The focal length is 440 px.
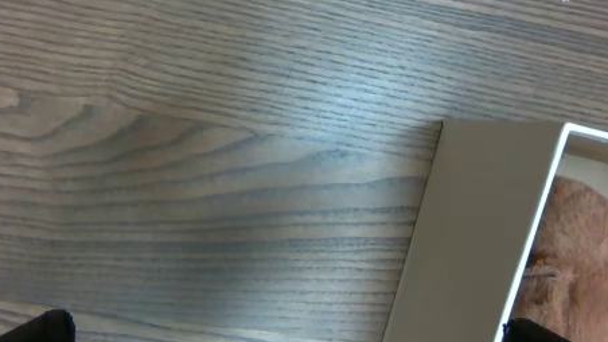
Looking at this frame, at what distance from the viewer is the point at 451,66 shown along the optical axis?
25.9 cm

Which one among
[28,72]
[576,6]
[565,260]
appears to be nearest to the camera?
[565,260]

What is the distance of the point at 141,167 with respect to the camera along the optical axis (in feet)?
0.81

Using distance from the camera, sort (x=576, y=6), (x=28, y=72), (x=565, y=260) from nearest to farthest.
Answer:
1. (x=565, y=260)
2. (x=28, y=72)
3. (x=576, y=6)

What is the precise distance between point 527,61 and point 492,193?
4.45 inches

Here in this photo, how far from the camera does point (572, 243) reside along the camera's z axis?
0.588 feet

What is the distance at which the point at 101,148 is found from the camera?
243mm

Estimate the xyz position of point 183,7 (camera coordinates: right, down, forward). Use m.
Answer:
(-0.066, -0.090, 0.238)

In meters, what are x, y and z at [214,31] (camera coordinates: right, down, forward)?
(-0.050, -0.077, 0.242)

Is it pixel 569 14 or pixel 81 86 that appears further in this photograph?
pixel 569 14

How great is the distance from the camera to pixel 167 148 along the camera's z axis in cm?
24.7

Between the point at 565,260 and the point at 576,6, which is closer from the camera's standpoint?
the point at 565,260

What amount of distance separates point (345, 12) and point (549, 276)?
0.17 m

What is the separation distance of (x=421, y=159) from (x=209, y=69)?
0.442 feet

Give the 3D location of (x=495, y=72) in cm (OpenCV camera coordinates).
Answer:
(11.3, -5.8, 26.2)

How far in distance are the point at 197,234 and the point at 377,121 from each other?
12.5 centimetres

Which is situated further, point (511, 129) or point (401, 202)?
point (401, 202)

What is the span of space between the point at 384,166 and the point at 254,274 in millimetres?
101

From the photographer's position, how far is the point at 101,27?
0.23m

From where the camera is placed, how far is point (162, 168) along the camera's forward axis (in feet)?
0.81

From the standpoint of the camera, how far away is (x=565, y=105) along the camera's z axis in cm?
27.0

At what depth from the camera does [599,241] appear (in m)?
0.18

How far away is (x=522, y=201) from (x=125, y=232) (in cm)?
20.6
